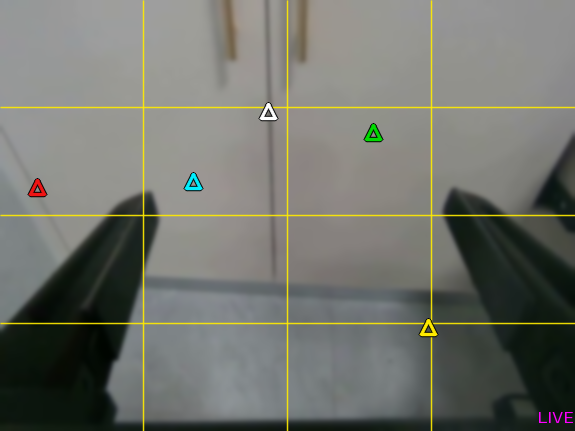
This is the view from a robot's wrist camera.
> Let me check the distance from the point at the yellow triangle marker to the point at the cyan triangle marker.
56.8 centimeters.
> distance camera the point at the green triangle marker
54.1 centimeters.
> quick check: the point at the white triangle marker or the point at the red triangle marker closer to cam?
The point at the white triangle marker.
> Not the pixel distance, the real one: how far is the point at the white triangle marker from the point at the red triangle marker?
41.1 centimeters.
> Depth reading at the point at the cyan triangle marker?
60.9 centimeters.
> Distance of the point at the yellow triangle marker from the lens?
81.4 centimeters.
